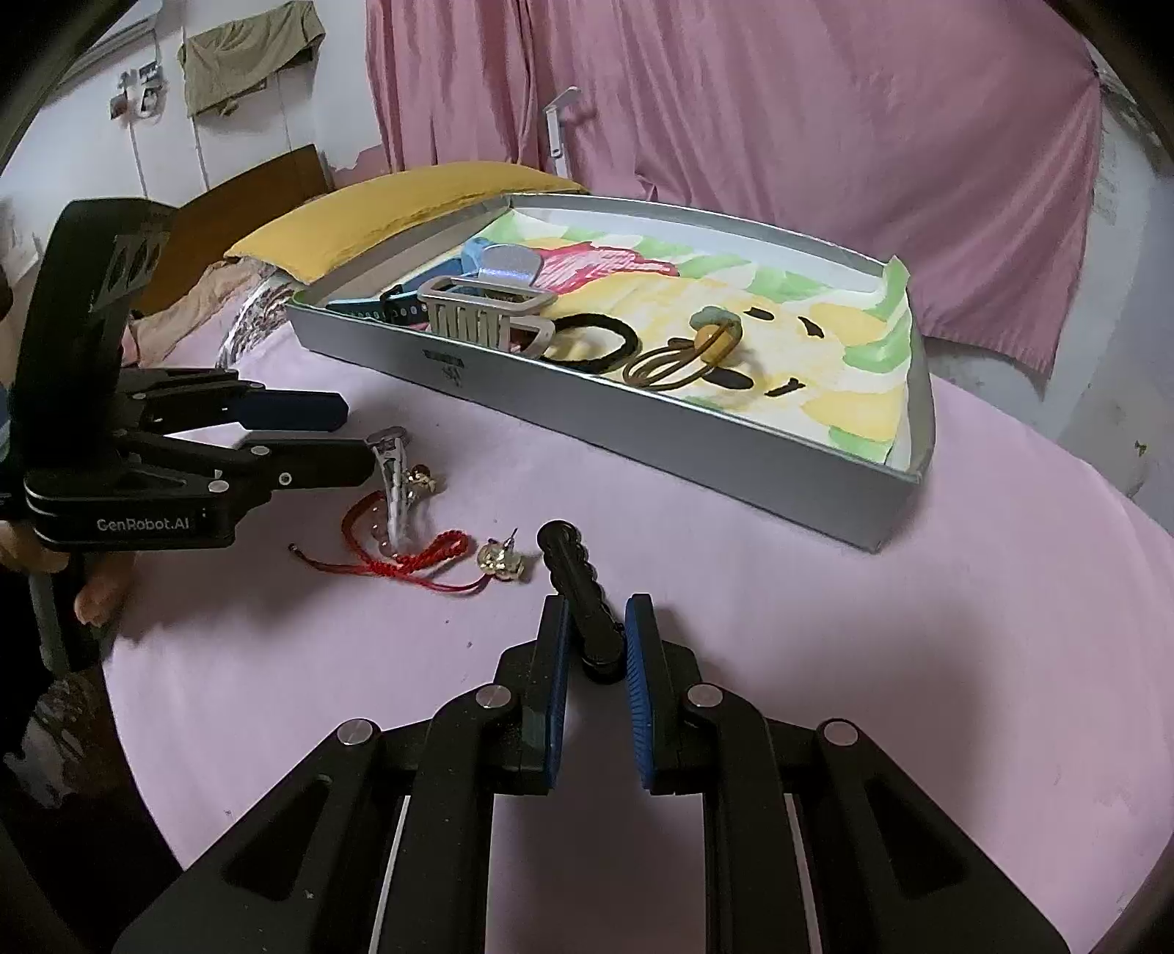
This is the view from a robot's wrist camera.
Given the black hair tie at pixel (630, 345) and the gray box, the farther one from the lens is the black hair tie.
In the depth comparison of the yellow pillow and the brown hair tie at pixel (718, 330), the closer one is the brown hair tie.
